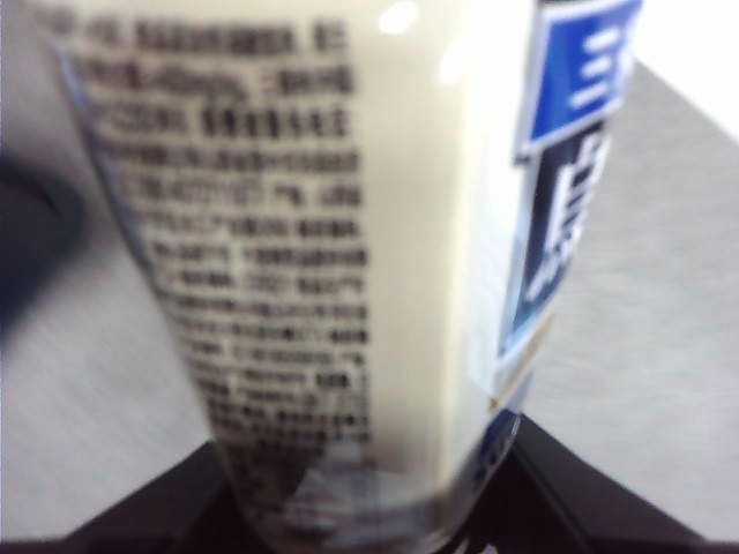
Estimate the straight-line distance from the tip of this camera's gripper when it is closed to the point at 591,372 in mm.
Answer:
306

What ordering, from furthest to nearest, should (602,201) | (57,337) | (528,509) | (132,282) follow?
(602,201), (132,282), (57,337), (528,509)

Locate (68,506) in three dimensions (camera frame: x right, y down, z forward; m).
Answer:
(-0.127, 0.095, 0.214)

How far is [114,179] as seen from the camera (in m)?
0.06

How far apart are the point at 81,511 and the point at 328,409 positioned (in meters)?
0.21

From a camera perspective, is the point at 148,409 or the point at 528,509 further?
the point at 148,409

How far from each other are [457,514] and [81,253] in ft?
0.77

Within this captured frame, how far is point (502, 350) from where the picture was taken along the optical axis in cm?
6.8

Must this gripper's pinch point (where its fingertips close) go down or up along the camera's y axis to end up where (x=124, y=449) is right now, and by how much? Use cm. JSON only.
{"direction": "down", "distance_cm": 4.7}

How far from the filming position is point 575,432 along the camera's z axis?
357 millimetres

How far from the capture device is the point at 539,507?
0.258 ft

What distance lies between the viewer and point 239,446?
7.2 centimetres

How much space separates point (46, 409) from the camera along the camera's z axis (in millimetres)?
221

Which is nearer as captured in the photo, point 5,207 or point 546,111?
point 546,111

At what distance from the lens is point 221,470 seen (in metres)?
0.08

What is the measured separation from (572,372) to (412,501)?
0.34 m

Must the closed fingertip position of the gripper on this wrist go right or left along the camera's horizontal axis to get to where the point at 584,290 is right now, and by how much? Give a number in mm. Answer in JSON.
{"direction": "right", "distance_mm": 161}

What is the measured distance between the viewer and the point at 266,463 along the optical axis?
0.07 m

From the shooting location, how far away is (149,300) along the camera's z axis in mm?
255

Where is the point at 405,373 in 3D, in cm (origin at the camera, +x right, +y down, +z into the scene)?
(0.3, 1.2, 6.2)

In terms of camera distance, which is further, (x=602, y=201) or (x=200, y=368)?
(x=602, y=201)

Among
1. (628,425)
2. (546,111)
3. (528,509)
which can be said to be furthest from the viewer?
(628,425)

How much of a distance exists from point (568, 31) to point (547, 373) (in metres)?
0.34

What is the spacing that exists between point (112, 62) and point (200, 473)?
0.201 feet

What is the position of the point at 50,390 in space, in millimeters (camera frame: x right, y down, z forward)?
(-141, 50, 224)

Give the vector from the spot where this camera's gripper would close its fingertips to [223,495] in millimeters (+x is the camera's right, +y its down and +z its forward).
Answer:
(-25, 4, -44)

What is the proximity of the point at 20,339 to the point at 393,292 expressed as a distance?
0.754 ft
